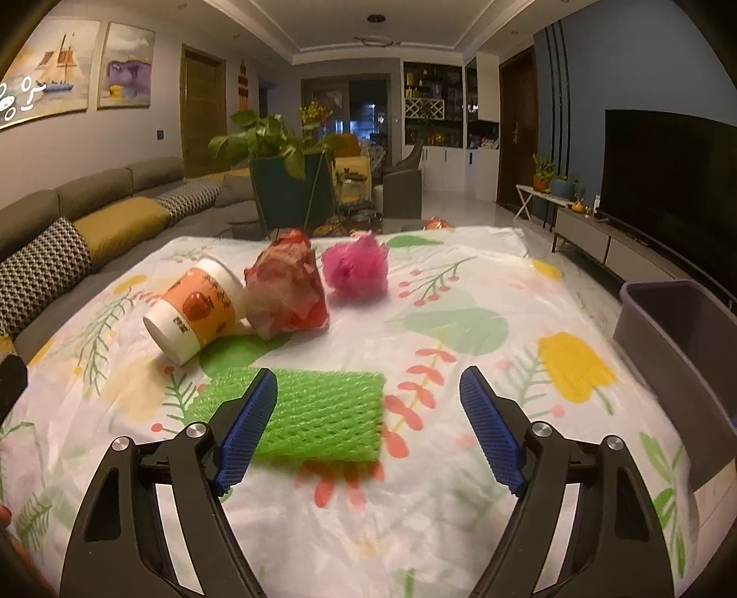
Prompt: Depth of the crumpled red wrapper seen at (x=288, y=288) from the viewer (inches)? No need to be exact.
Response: Roughly 8 in

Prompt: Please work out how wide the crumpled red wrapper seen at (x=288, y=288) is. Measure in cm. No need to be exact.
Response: Roughly 6 cm

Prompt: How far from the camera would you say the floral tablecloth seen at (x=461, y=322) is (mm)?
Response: Roughly 212 mm

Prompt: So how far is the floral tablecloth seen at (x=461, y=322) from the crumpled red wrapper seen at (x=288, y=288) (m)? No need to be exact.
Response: Roughly 0.13 m

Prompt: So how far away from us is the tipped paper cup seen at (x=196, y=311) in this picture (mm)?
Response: Roughly 187 mm

